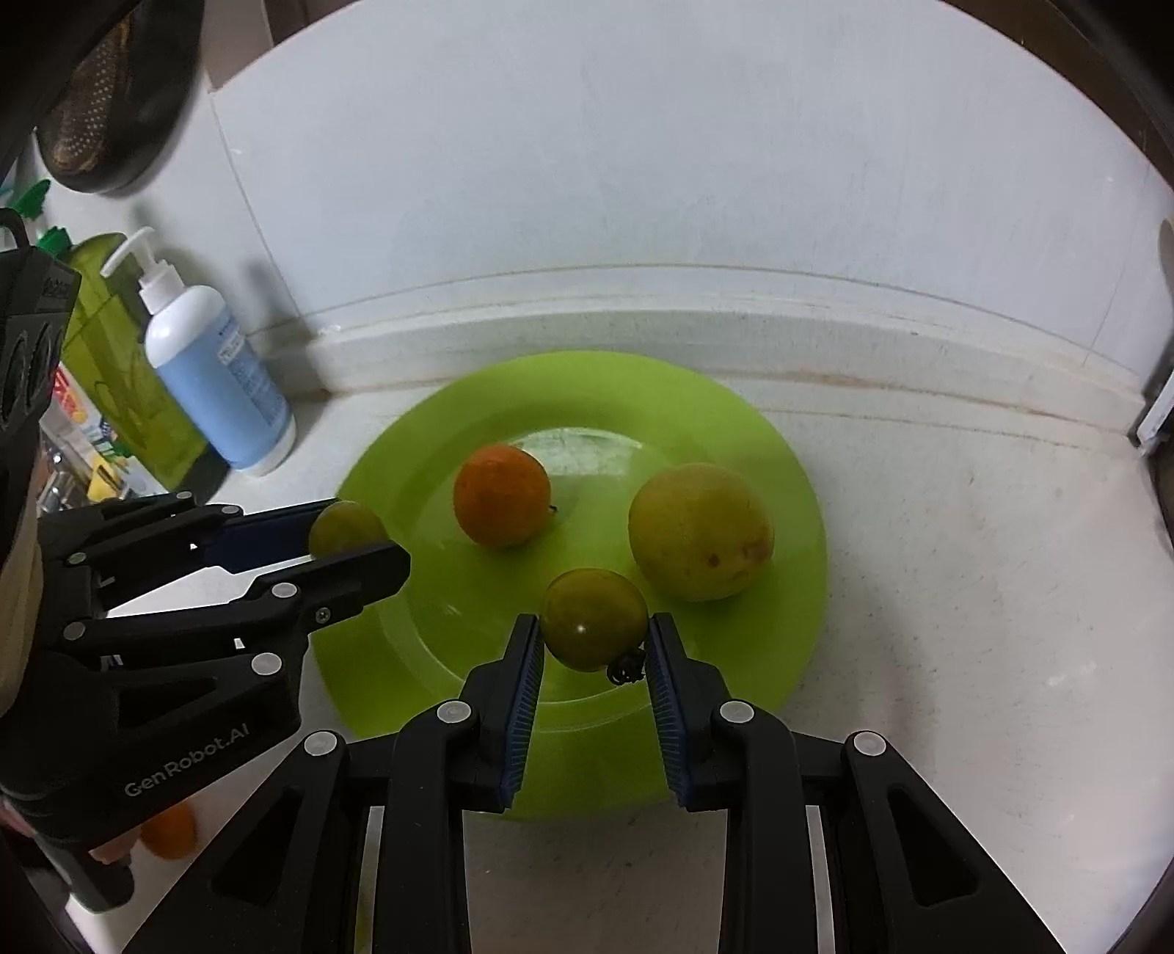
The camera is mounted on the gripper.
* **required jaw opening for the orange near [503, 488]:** 3.9 cm.
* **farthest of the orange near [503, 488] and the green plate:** The green plate.
